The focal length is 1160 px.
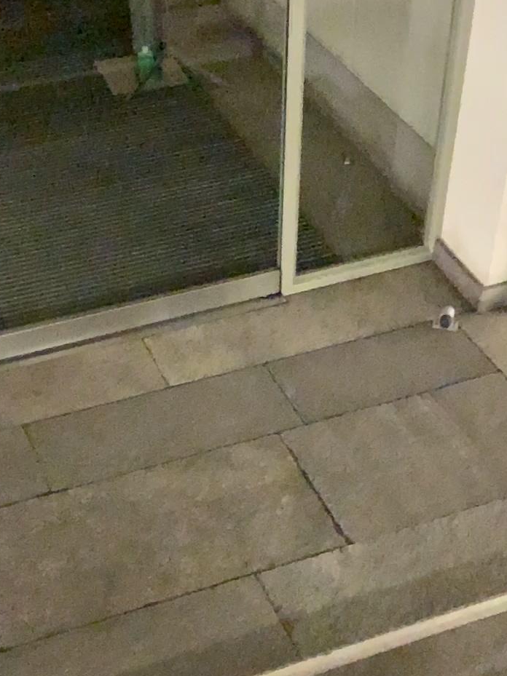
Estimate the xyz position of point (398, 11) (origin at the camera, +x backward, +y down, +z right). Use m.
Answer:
(-4.90, -1.33, 0.60)

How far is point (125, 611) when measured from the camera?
10.8ft

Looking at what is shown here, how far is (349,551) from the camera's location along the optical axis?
11.3 feet

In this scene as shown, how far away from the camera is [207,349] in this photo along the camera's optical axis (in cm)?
427

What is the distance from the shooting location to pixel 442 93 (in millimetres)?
4508

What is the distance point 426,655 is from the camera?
296 cm

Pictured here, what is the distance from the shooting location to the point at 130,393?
13.3 feet

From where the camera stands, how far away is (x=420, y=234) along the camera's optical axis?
486 centimetres

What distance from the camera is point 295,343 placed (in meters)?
4.30

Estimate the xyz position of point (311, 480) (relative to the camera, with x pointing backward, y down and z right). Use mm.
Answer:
(-3707, 460, 187)

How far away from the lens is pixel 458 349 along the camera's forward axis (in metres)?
4.28

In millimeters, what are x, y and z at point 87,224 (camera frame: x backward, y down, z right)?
(-4981, -480, -706)
